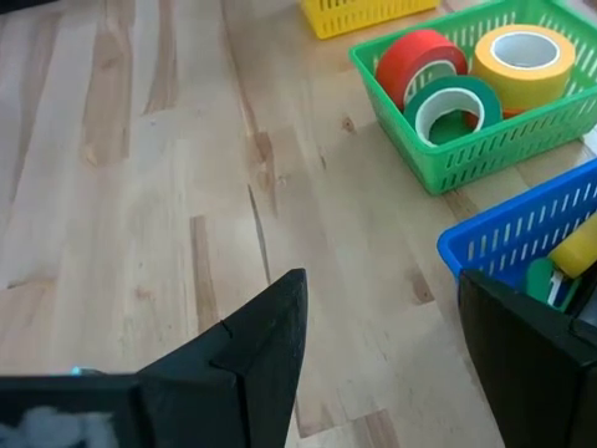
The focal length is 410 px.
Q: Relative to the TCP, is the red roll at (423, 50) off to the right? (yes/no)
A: yes
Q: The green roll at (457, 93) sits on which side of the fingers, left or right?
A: right
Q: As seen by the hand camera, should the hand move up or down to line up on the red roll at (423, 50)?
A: up
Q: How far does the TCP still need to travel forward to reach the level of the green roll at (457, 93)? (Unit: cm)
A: around 17.4 centimetres
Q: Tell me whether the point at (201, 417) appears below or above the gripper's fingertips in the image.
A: below
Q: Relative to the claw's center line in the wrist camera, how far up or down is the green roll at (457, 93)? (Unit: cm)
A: up 4.1 centimetres
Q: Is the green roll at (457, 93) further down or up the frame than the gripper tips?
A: up
